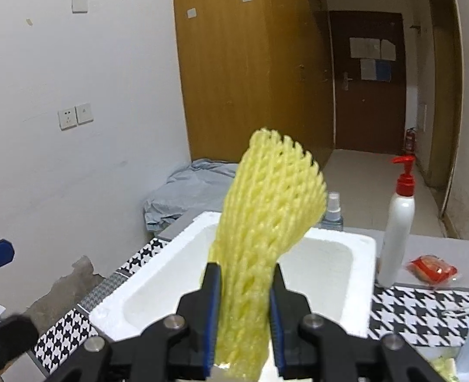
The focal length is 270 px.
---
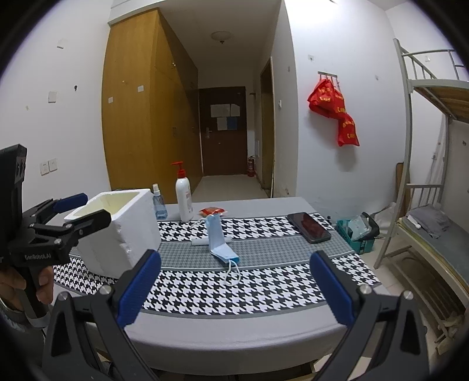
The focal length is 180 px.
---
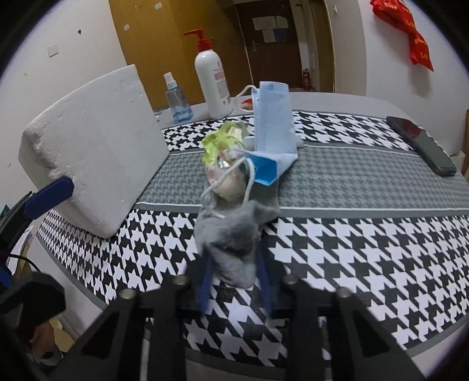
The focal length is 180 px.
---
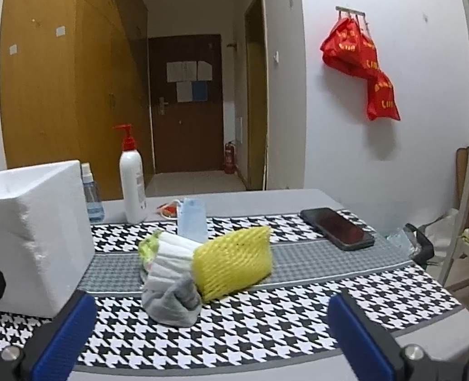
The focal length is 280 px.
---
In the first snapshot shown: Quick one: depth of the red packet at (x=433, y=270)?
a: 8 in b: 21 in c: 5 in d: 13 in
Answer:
d: 13 in
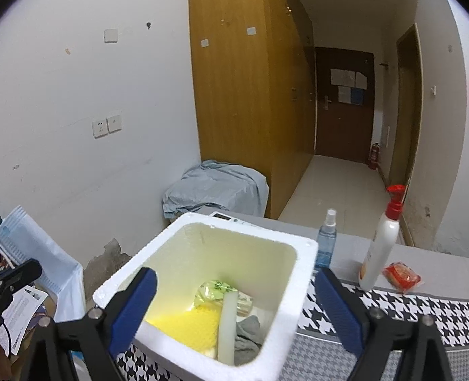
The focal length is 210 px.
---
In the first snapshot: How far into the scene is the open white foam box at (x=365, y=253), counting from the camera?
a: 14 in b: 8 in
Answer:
b: 8 in
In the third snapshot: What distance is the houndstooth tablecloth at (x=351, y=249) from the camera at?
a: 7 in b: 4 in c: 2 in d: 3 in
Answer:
b: 4 in
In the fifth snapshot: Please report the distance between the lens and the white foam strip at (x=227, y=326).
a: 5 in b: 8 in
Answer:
b: 8 in
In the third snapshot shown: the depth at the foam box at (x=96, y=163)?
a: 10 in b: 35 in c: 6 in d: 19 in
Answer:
c: 6 in
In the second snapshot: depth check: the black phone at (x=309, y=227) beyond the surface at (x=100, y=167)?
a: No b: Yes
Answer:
a: No
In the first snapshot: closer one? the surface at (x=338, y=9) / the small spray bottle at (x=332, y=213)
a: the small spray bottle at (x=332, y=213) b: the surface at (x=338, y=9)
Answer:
a: the small spray bottle at (x=332, y=213)
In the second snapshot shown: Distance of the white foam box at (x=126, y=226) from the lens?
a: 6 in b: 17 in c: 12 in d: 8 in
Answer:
c: 12 in
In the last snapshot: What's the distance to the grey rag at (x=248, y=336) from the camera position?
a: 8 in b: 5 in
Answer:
a: 8 in
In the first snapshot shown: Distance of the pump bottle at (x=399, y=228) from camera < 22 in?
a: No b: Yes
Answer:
b: Yes
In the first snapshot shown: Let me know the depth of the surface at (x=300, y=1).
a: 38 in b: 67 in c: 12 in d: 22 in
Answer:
b: 67 in
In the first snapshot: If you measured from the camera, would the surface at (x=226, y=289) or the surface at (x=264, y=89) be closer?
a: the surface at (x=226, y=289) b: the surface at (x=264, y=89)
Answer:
a: the surface at (x=226, y=289)
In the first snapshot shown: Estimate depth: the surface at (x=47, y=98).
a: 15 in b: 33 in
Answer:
b: 33 in
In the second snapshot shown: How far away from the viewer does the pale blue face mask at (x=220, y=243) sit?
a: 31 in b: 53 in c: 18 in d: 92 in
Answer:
c: 18 in
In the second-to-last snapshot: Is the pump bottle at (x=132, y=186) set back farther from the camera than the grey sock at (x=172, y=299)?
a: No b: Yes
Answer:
b: Yes
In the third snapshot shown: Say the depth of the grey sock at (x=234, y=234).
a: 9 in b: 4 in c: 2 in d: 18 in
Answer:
b: 4 in
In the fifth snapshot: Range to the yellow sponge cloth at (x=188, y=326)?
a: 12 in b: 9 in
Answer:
b: 9 in
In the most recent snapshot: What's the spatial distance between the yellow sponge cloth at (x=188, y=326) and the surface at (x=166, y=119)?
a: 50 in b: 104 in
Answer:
a: 50 in
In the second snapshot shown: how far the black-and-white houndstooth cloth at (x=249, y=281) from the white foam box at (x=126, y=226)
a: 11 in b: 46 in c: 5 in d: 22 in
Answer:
a: 11 in
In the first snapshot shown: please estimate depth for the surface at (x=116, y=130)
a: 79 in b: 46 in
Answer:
b: 46 in
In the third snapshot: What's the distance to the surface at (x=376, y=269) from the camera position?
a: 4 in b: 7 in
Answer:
a: 4 in
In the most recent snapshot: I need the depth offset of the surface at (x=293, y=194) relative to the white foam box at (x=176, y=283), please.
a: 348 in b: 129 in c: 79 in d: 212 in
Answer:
c: 79 in
